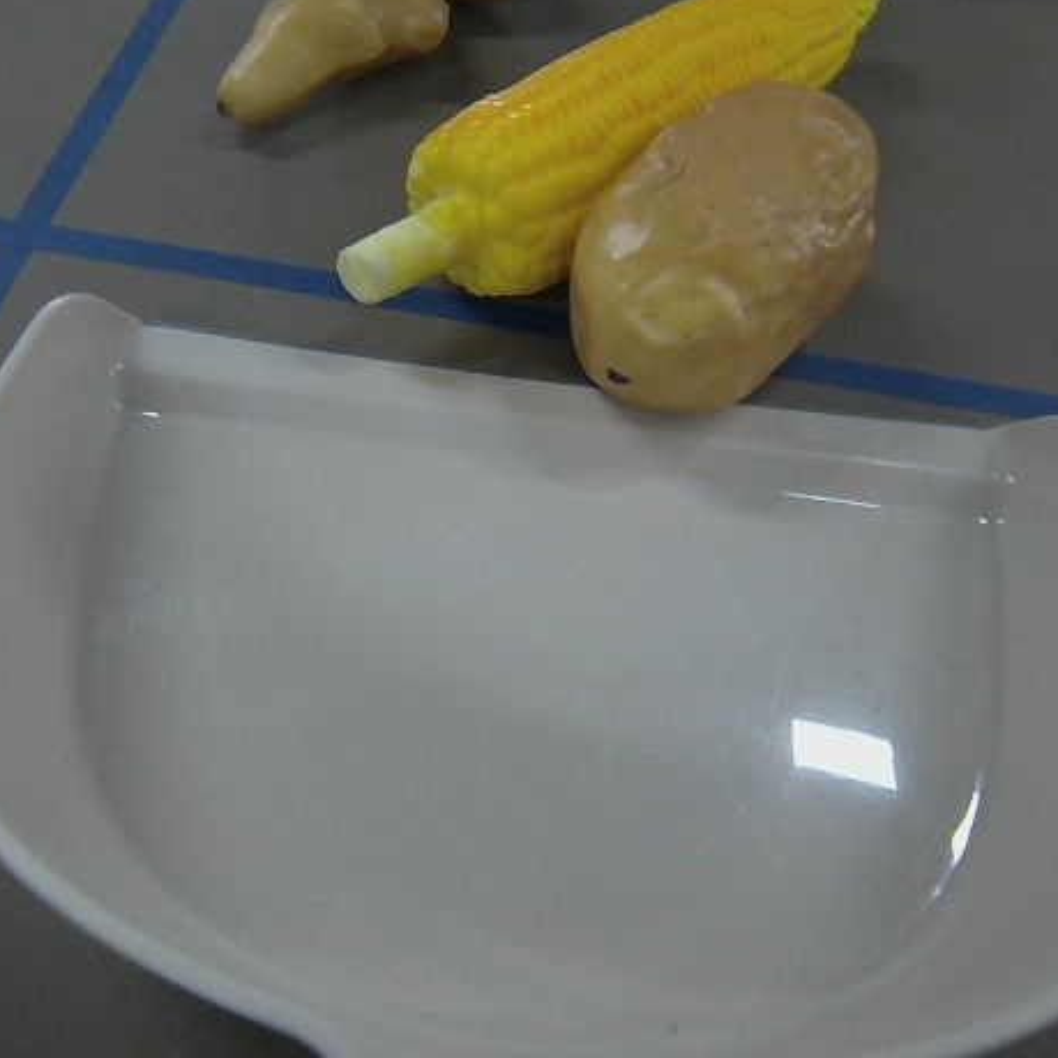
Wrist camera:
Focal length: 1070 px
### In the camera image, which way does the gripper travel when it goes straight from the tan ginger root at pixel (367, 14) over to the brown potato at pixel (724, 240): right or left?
right

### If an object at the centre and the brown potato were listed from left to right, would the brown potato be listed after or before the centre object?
after

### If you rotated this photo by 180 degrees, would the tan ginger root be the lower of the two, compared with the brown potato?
yes

